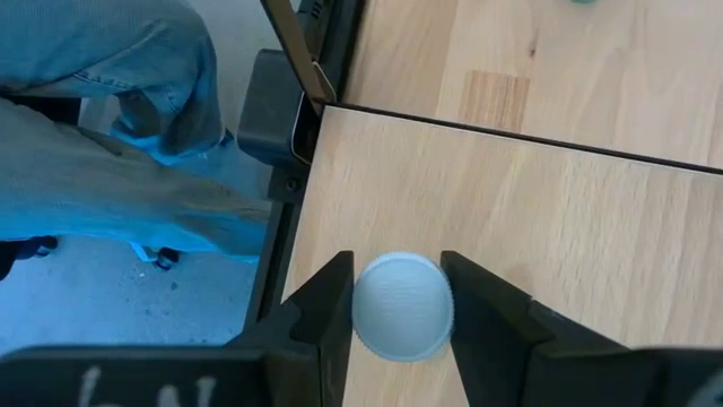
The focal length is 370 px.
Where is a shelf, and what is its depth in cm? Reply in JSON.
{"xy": [588, 236], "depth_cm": 14.8}
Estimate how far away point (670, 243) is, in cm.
14.5
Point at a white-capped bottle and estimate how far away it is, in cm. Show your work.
Pixel: (402, 305)
Opposite edges: (402, 251), (402, 362)
Apparent span = 362 − 251 = 111 px
Real span ≈ 2.7 cm
Depth = focal length × real span / apparent span = 370 × 2.7 / 111 = 9.0 cm
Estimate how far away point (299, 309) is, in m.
0.069
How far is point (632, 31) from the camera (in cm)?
19.7
